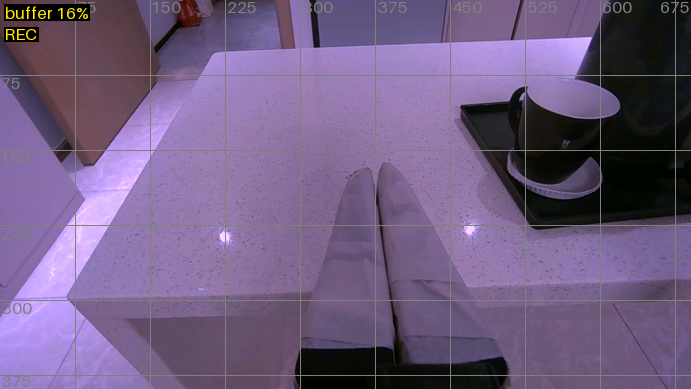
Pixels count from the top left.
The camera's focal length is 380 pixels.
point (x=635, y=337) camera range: 1.24m
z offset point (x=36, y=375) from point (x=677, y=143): 0.83m
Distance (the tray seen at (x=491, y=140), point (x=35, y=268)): 1.97m
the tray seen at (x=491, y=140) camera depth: 0.53m
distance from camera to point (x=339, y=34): 2.06m
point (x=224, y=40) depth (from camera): 3.90m
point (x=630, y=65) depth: 0.42m
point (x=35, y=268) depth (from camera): 1.65m
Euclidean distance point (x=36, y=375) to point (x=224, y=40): 3.42m
